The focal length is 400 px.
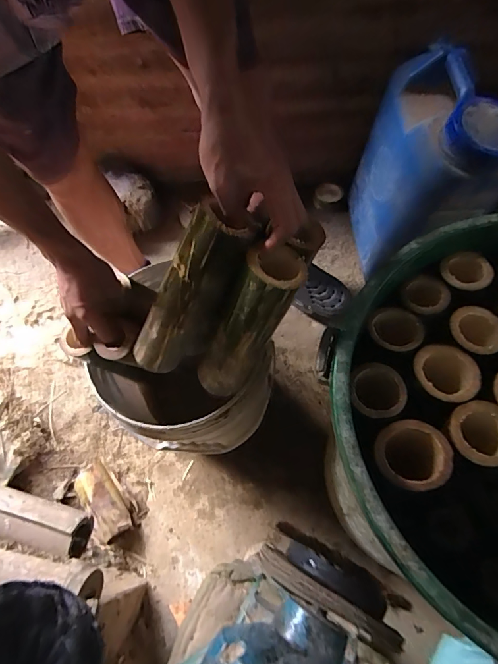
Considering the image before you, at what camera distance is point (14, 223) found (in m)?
0.450

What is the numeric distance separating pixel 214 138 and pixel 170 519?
76.0 centimetres

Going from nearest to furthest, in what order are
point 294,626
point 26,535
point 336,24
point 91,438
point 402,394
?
1. point 294,626
2. point 402,394
3. point 26,535
4. point 336,24
5. point 91,438

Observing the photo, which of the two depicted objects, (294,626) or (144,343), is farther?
(144,343)

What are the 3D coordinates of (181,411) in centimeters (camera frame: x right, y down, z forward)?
(-14.6, 17.1, 87.1)

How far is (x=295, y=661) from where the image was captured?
33.1cm

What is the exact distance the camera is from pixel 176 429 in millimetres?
596

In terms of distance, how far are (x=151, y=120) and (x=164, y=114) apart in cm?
3.8

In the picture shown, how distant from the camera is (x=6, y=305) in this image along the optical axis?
45.30 inches

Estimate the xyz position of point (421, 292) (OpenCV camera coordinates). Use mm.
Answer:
(209, -47, 489)

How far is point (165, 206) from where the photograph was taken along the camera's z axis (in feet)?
3.715

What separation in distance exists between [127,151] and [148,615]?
1050 mm

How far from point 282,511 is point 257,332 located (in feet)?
1.742

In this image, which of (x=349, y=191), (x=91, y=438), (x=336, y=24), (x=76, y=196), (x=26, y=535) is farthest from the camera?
(x=349, y=191)

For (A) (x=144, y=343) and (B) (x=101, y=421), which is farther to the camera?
(B) (x=101, y=421)

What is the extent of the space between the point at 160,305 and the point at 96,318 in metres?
0.118

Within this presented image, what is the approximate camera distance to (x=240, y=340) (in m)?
0.459

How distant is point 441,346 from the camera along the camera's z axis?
1.462 feet

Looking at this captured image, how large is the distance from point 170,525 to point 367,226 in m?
0.787

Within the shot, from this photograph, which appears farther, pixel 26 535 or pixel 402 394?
pixel 26 535

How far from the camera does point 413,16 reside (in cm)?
74.0

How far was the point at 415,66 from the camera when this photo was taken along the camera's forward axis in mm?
761

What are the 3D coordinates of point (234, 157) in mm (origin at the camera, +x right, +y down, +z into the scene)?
(-13, -157, 362)
